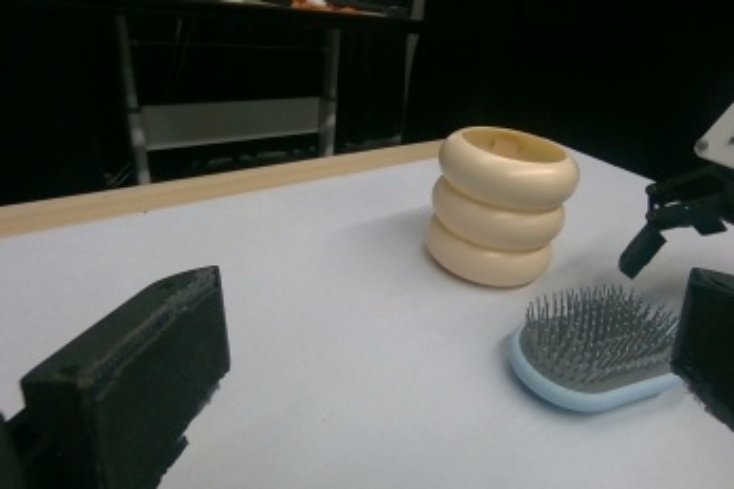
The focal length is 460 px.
Question: To pick up the cream holder, how wide is it across in cm?
Answer: around 9.5 cm

Question: what is distance of the hairbrush to the camera
Measure in cm.
Answer: around 26.3 cm

Question: I need the actual distance from the cream holder at x=507, y=184 to the hairbrush at x=591, y=344, not the on-screen one. Measure in cm.
Answer: around 11.2 cm

